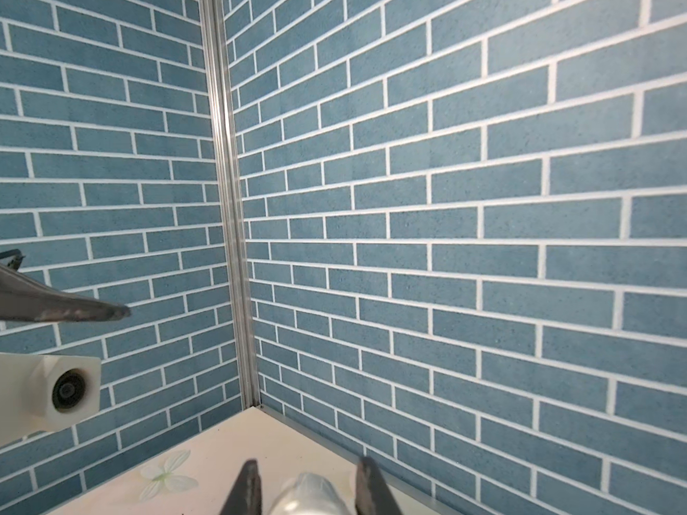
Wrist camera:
Q1. Range to the spot at (75, 39)? A rough figure will do.
A1. about 21 in

Q2. How far away does the spot at (306, 109) sit from the point where this was shot? A rough figure will do.
A2. about 23 in

Q3. I'd like to know which is nearer the camera: the spot at (673, 28) or the spot at (454, 256).
A3. the spot at (673, 28)

Q4. Measure the spot at (81, 449) to the spot at (306, 109), straight line. A rough figure will do.
A4. about 26 in

Q5. Find the distance between the spot at (81, 449) and the camera. A rough figure will do.
A5. about 21 in

Q6. Can you tell how far the spot at (537, 155) is from the camera? A rough figure will do.
A6. about 15 in

Q7. How much distance separates the camera from the spot at (569, 207)? A rough figure will do.
A7. about 15 in

Q8. How far do you reckon the spot at (537, 155) is from the spot at (454, 256)? A rough figure will do.
A8. about 5 in

